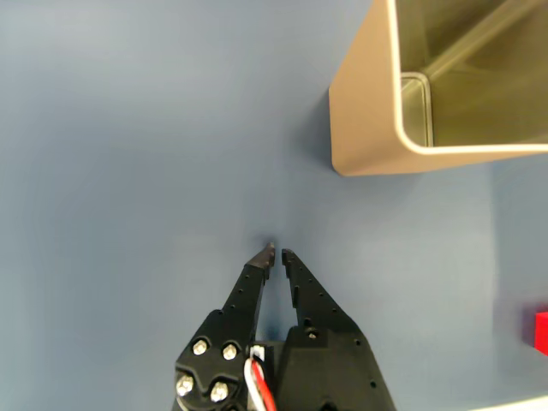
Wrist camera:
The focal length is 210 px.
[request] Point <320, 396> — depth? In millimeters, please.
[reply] 63 mm
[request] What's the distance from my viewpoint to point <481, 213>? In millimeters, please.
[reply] 160 mm
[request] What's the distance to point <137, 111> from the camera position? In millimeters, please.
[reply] 167 mm
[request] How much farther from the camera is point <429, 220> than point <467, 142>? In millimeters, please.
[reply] 26 mm
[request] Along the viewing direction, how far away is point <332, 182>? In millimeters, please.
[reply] 163 mm
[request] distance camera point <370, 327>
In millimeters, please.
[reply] 159 mm
